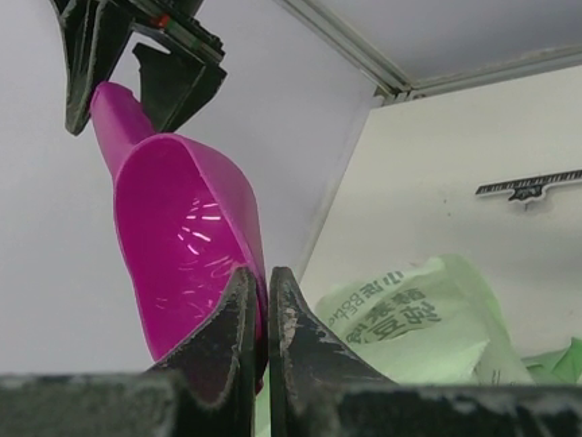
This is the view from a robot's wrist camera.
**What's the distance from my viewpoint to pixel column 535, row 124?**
approx. 25.2 inches

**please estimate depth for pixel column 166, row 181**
approx. 8.4 inches

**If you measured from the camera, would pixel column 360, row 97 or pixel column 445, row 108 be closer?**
pixel column 445, row 108

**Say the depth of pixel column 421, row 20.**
approx. 30.6 inches

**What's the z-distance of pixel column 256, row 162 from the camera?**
approx. 32.6 inches

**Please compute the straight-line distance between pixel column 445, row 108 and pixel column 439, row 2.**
approx. 5.9 inches

